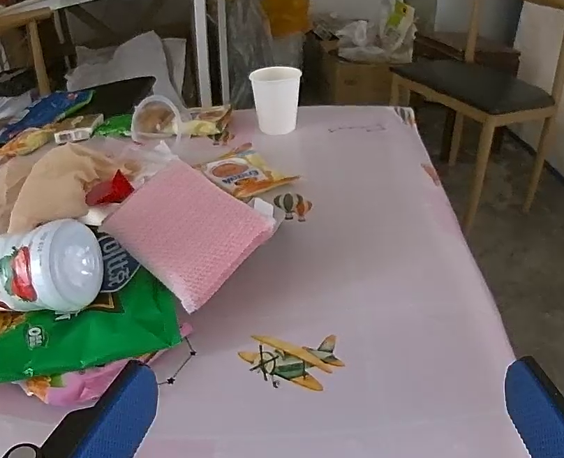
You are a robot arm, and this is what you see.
Q: From the camera's point of view, which is nearer: the point at (544, 183) or the point at (219, 27)?
A: point at (544, 183)
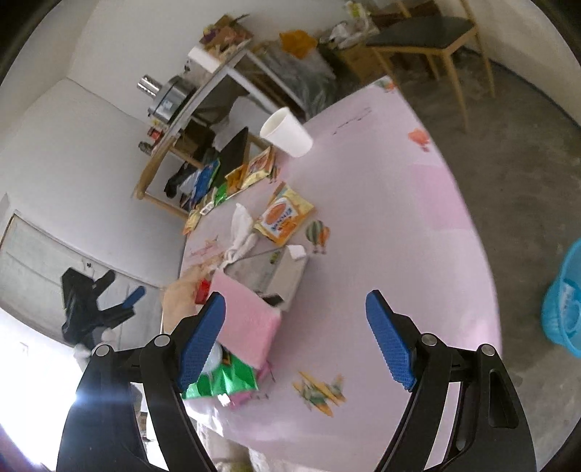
Q: From the camera's point of view, which is nearer: the point at (107, 237) or the point at (371, 90)?
A: point at (371, 90)
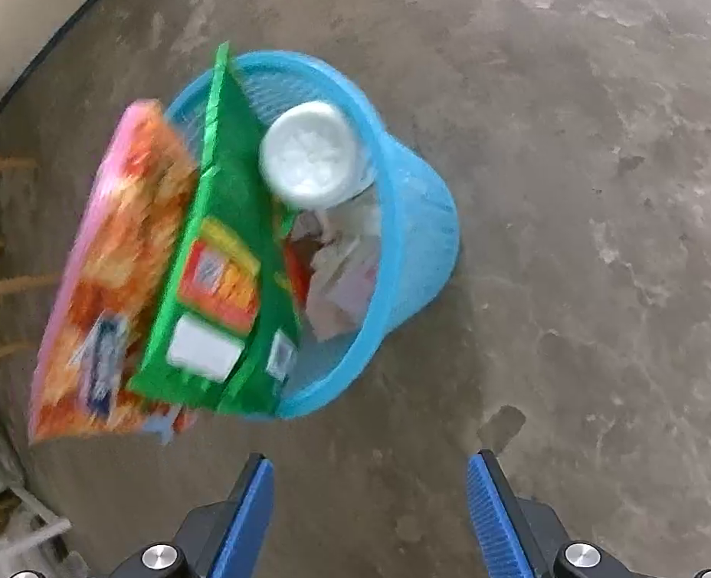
Q: From the camera's point of view, which is nearer: the point at (306, 495) or the point at (104, 115)?
A: point at (306, 495)
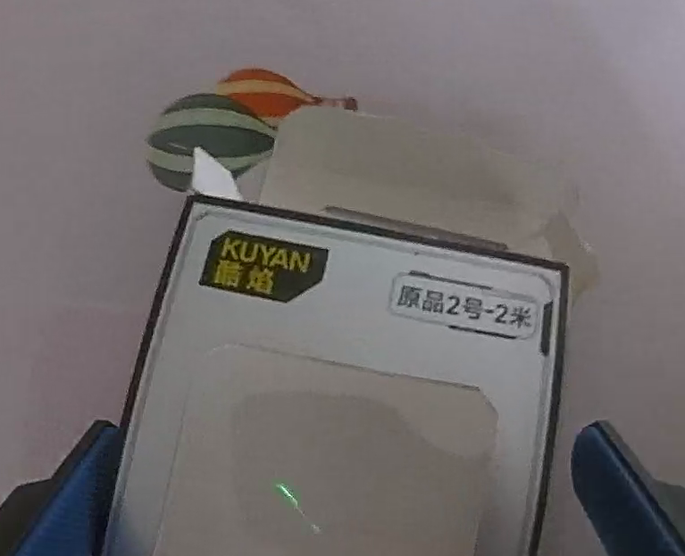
Q: From the camera's point of view, which is nearer: the point at (530, 29) or the point at (46, 510)?
A: point at (46, 510)
